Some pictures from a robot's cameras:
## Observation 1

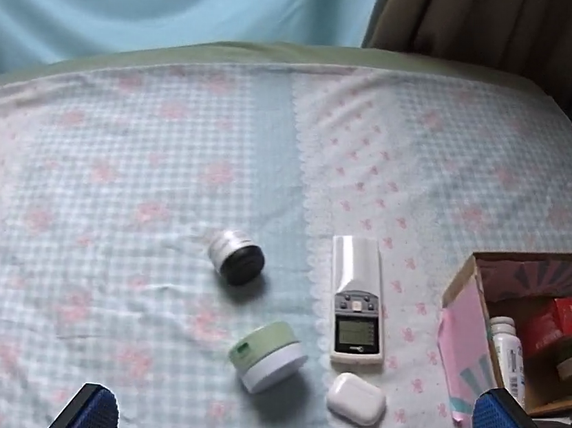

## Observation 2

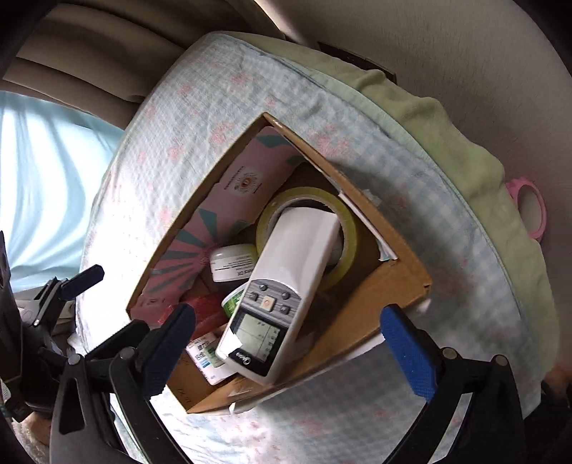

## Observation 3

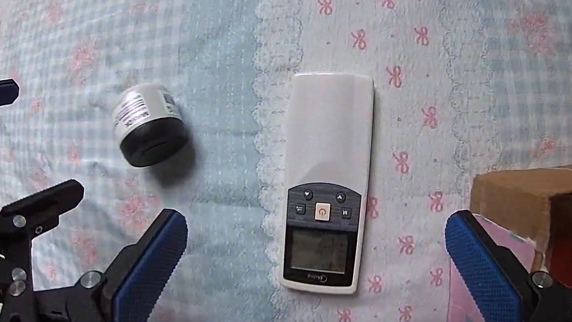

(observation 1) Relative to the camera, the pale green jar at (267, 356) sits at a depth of 15.8 in.
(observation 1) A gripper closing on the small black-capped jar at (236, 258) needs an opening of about 2.1 in.
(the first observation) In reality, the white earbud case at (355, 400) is 1.9 in wide.
